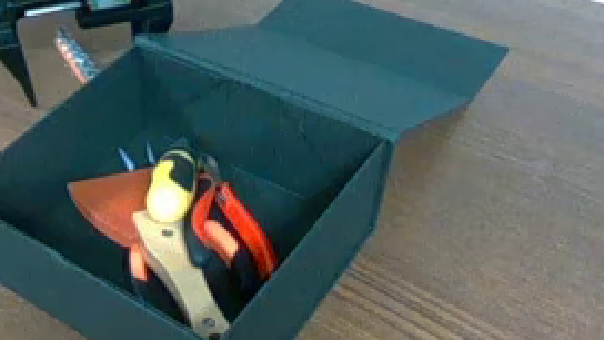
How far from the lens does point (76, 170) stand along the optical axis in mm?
493

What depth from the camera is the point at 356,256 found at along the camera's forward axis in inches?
19.31

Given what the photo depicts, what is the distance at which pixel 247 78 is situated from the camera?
0.49 metres

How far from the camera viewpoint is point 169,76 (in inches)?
20.40

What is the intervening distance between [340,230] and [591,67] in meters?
0.32

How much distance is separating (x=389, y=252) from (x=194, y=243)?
0.13 m

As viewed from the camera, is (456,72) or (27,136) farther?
(456,72)

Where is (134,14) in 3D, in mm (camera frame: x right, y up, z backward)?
(-123, 113, -525)

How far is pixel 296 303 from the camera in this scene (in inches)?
16.38

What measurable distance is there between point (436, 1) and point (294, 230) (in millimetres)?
319

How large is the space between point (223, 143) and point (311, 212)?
3.25 inches

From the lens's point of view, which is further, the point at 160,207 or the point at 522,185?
the point at 522,185

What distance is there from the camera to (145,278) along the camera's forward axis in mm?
439

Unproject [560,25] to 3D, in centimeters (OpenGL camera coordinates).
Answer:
(21.9, 12.3, -69.7)

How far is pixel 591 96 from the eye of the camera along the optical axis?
0.63 m

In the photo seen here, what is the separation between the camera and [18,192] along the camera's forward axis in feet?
1.47

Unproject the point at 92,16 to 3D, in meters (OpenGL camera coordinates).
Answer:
(-0.151, 0.111, -0.511)

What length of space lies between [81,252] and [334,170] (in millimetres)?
178

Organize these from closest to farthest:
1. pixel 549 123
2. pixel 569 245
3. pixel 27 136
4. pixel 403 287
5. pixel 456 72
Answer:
pixel 27 136 < pixel 403 287 < pixel 569 245 < pixel 549 123 < pixel 456 72

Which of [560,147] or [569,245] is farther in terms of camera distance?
[560,147]

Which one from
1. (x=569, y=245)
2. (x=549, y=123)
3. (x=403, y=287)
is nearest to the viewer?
(x=403, y=287)

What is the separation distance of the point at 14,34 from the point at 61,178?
111 millimetres

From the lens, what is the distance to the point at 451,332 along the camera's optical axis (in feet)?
1.48
